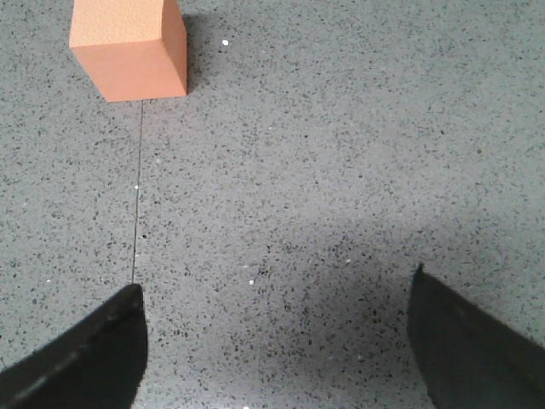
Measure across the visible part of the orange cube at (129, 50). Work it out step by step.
Actual span ≈ 8.0 cm
Edge pixels: (72, 50), (186, 50)
Span in the image = 186 - 72 = 114 px
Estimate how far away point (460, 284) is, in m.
0.258
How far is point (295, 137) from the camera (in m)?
0.301
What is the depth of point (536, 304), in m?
0.252
